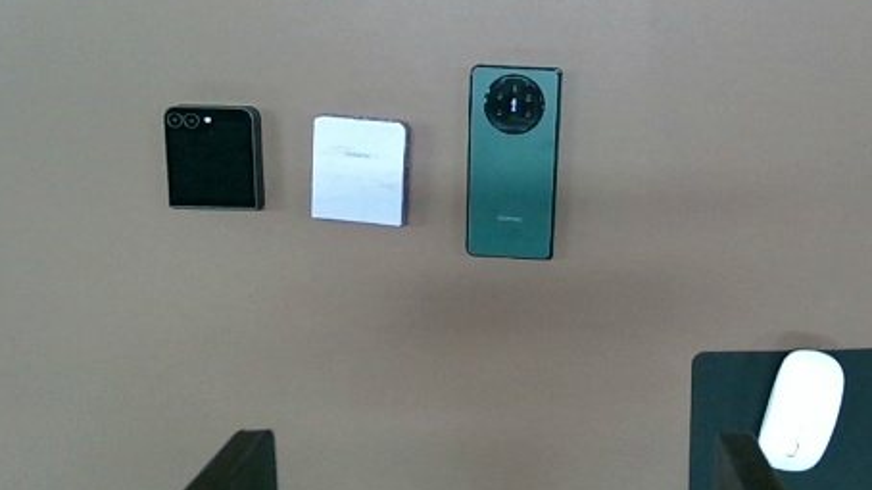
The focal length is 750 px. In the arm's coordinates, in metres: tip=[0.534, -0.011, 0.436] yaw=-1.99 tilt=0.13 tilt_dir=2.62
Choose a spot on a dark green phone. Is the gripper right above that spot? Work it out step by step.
Dark green phone: pixel (513, 100)
Spot straight below the gripper: (537, 126)
Offset right in the picture ≈ -0.018 m
Offset up in the picture ≈ 0.020 m
Picture right, in the arm's axes = (cos(yaw), sin(yaw)) = (cos(-1.99), sin(-1.99)) = (-0.407, -0.913)
Picture up, in the arm's axes = (-sin(yaw), cos(yaw)) = (0.913, -0.407)
Move = offset right × picture right + offset up × picture up = -0.018 × (-0.407, -0.913) + 0.020 × (0.913, -0.407) = (0.026, 0.008) m
Target = tip + move = (0.534, -0.011) + (0.026, 0.008) = (0.560, -0.003) m
Length of the move = √(0.026² + 0.008²) = 0.027 m
Lined up (within 0.02 m)? 0.027 ≥ 0.02, so no
